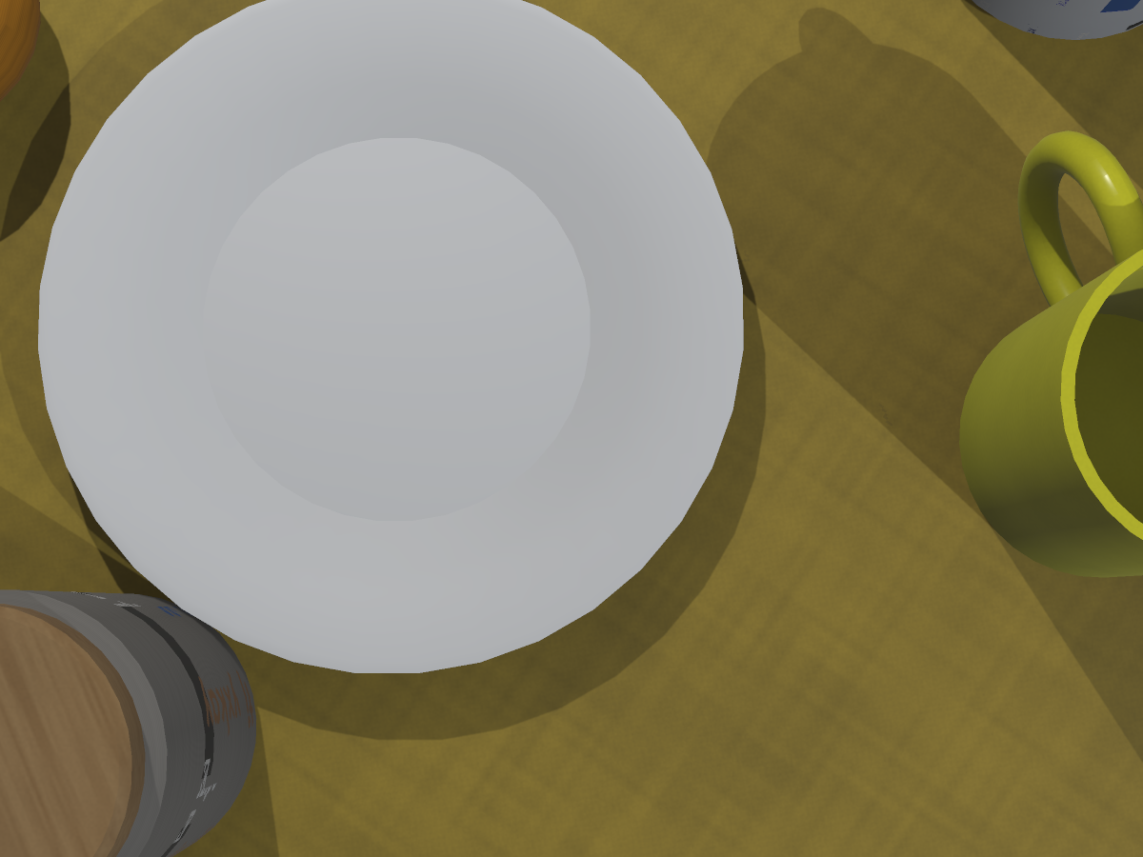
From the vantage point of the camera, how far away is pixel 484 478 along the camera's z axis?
1.590 feet

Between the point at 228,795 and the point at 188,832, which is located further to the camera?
the point at 228,795

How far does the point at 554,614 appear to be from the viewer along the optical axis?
18.35 inches

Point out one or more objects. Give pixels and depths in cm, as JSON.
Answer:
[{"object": "plate", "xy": [391, 328], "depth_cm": 48.9}]

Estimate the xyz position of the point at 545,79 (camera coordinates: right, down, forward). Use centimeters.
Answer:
(-0.7, -9.4, 48.5)

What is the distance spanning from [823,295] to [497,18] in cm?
11.5

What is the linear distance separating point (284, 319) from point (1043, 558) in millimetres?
212

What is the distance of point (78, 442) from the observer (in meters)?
0.471

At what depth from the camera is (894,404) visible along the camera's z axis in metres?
0.491

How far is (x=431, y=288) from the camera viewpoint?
49.0 centimetres

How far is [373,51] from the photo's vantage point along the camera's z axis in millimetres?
487

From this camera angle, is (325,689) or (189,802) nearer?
(189,802)

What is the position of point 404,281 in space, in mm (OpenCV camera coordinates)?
(-45, -40, 490)

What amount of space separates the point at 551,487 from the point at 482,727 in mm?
67

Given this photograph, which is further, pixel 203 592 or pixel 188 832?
pixel 203 592

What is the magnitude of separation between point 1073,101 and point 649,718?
0.676 ft

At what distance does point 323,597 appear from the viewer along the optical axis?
47.2cm

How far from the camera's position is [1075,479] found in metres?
0.393
